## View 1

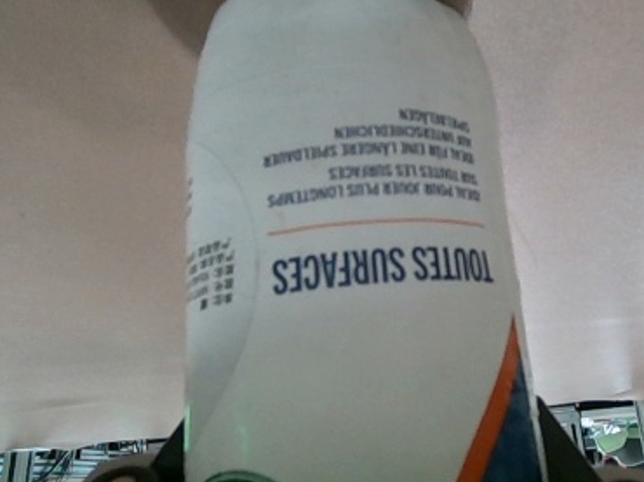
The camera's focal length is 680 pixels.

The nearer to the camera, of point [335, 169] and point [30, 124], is point [335, 169].
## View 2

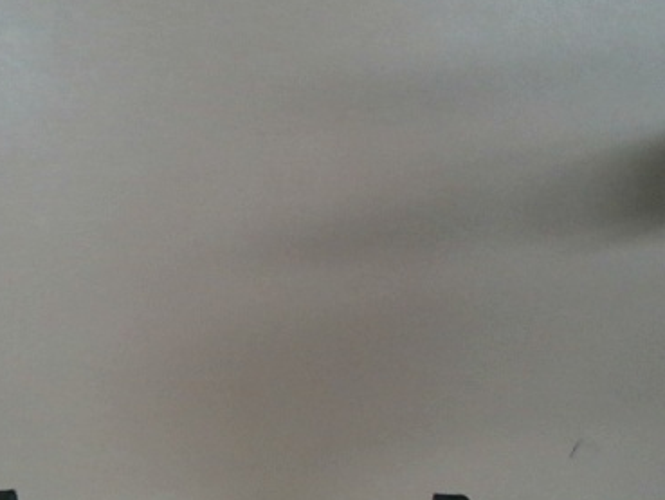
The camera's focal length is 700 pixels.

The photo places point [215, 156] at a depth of 51.6 cm.
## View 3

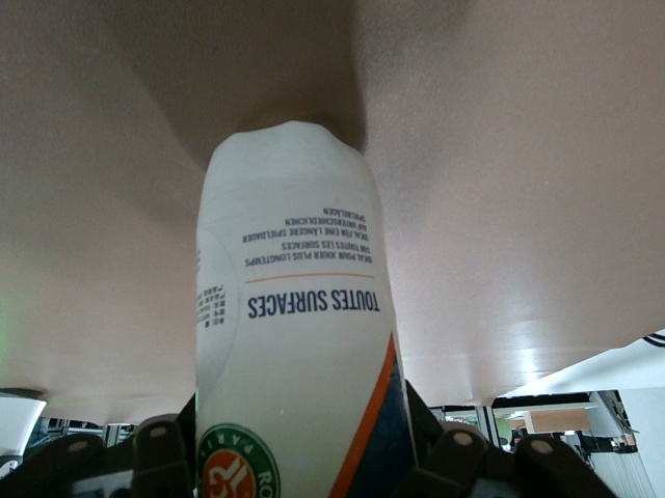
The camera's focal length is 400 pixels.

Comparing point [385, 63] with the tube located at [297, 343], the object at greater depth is point [385, 63].
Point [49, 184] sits 18.3 cm from the camera.
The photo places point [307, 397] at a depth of 10.1 cm.
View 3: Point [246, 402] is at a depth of 10.1 cm.
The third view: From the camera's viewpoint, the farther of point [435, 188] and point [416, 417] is point [435, 188].
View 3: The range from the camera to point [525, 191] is 20.9 cm.
